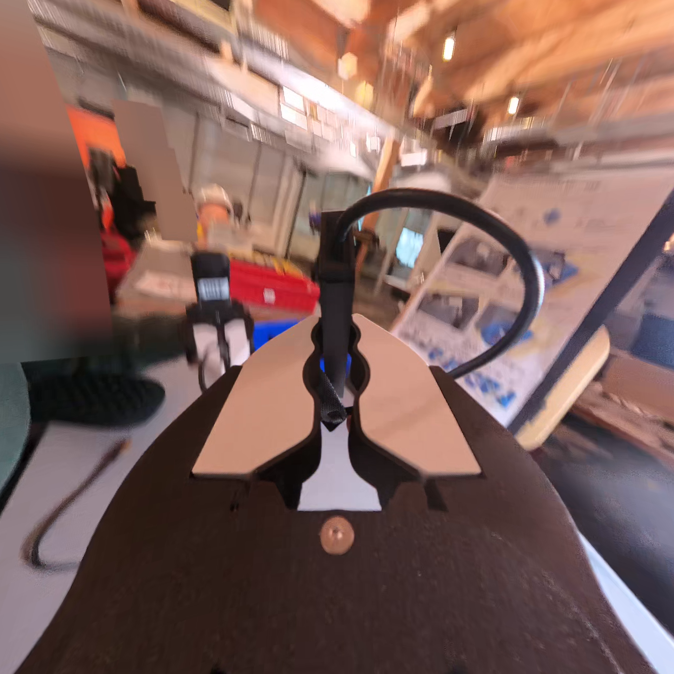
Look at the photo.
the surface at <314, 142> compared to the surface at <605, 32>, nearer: the surface at <605, 32>
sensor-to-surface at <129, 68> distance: 13.7 feet
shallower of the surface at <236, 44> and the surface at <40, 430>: the surface at <40, 430>
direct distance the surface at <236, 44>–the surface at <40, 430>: 13.4 feet
